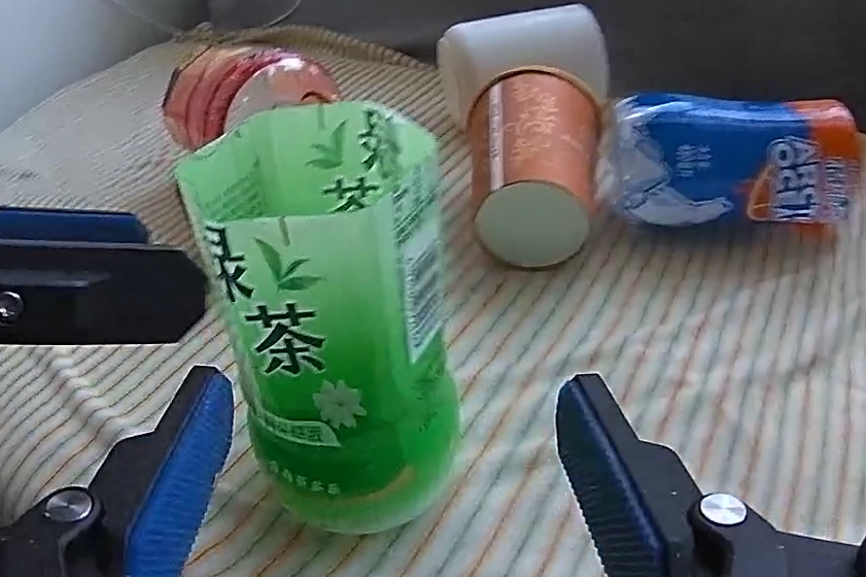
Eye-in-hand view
Operator: If something is placed just right of the orange cup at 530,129 in the picture, is it on the side of the orange cup that faces the green bottle at 331,413?
Robot: no
Operator: For someone standing behind the camera and facing the same way, is the green bottle at 331,413 to their right or left of the orange cup?
Robot: left
Operator: If both were the same real size, which would look smaller in the photo: the green bottle at 331,413 or the orange cup?
Robot: the orange cup
Operator: Dragging both straight at the camera, does the green bottle at 331,413 reach it before the orange cup?
Robot: yes
Operator: With a dark bar growing down from the image's top, would the orange cup stay uncovered longer than the green bottle at 331,413?
Robot: no
